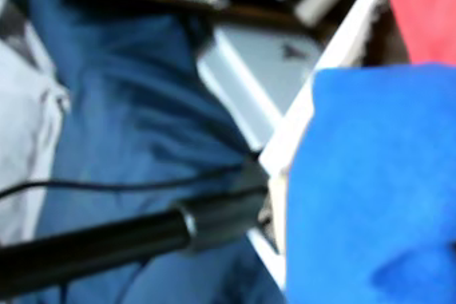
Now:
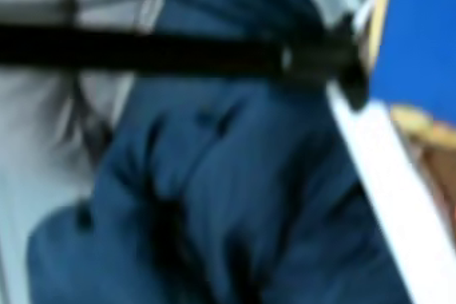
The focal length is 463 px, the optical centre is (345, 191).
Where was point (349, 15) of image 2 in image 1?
[254, 151]
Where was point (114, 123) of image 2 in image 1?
hidden
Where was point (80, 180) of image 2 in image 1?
out of view
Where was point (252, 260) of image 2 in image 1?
out of view
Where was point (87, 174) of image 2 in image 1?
out of view
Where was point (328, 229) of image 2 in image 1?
out of view
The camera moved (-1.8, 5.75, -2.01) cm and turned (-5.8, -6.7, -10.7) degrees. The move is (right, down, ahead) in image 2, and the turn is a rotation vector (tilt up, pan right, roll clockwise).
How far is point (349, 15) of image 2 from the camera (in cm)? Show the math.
Same point in image 1: (254, 151)
Lens distortion: small
Without the rotation = (254, 151) rotated by (5.8, 6.7, 10.7) degrees = (321, 93)
Disparity in y = 93 - 15 = 78 px
Pixels from centre = 93 - 191 = -98 px
Depth = (focal length · move down - pixels from centre · move ahead) / disparity = (463 · 5.75 - (-98) · (-2.01)) / 78 = (2662.25 - 196.98) / 78 = 2465.27 / 78 = 31.6 cm
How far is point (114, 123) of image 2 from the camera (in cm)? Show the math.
Same point in image 1: hidden, so can't triangulate
Depth by eye ≈ 85.2 cm
